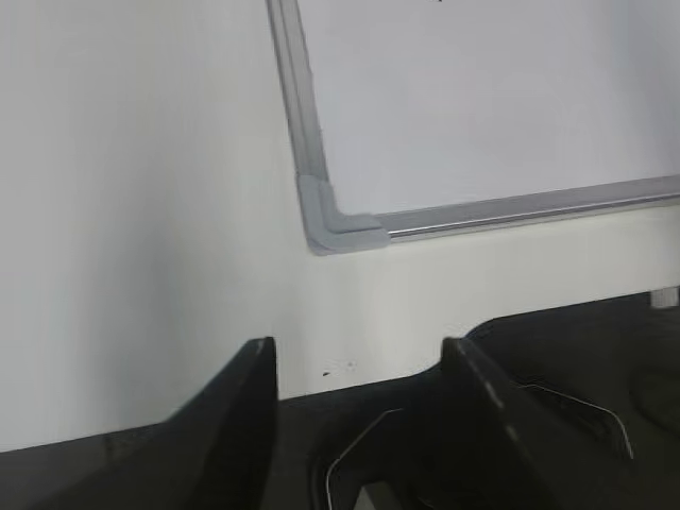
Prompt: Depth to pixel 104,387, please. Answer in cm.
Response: Around 29.8 cm.

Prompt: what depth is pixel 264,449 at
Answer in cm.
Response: It's roughly 10.7 cm from the lens.

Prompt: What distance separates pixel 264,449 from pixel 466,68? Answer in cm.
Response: About 32.3 cm, straight-line.

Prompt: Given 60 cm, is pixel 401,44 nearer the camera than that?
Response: yes

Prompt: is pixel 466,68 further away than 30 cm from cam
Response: yes

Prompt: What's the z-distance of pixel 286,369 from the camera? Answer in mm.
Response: Approximately 311 mm.

